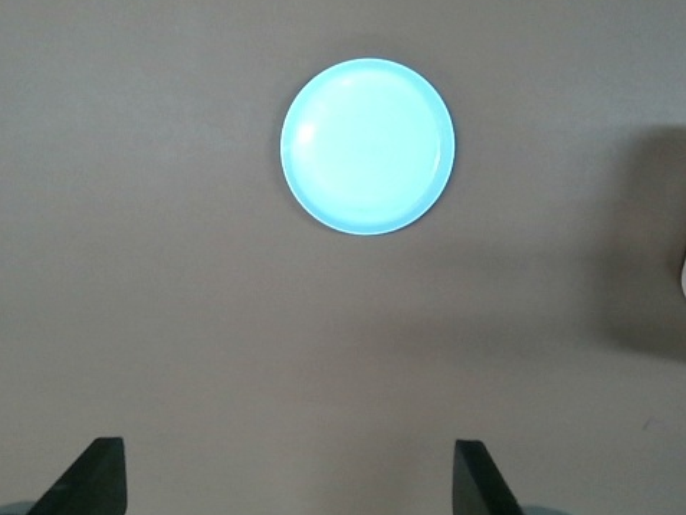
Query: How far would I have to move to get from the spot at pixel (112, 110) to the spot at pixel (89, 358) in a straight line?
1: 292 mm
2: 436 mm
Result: 1
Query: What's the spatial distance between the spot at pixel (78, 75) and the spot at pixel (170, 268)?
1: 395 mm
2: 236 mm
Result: 2
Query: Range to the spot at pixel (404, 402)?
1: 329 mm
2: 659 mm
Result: 2
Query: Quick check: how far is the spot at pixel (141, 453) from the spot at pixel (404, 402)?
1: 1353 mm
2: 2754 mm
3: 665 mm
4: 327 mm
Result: 4
